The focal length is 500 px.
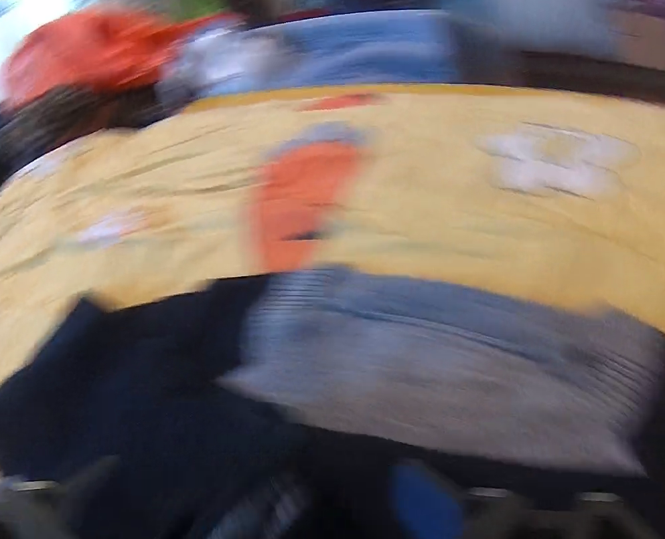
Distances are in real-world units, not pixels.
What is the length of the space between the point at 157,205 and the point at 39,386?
7.83 inches

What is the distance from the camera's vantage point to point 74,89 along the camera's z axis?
2.274 feet

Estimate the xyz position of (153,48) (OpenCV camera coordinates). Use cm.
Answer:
(-29.9, -40.5, 78.6)

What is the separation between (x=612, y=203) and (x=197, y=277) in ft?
0.94

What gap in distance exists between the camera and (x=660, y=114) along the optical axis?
13.19 inches

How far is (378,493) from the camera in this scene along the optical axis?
18.6 centimetres

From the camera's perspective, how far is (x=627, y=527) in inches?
2.71

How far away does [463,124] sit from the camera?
38.9 centimetres

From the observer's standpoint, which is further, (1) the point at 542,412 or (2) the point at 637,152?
(2) the point at 637,152

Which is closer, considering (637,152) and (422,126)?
(637,152)

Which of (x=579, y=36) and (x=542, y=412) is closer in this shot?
(x=542, y=412)

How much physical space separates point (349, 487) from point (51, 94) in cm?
76.1

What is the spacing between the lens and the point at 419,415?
8.73 inches

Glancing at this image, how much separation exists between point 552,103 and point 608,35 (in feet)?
4.05

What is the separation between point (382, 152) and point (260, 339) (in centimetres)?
18.8

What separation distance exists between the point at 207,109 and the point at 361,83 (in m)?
0.19

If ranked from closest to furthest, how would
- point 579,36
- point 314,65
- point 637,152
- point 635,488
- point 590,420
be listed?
point 635,488 < point 590,420 < point 637,152 < point 314,65 < point 579,36

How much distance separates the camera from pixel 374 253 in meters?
0.31

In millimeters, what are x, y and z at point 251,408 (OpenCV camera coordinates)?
(-39, 68, 235)

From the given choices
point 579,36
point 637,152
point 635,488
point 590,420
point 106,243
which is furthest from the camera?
point 579,36

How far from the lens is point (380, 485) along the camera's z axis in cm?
18.8

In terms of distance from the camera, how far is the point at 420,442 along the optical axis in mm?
211

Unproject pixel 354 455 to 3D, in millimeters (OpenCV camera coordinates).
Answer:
(11, 78, 202)
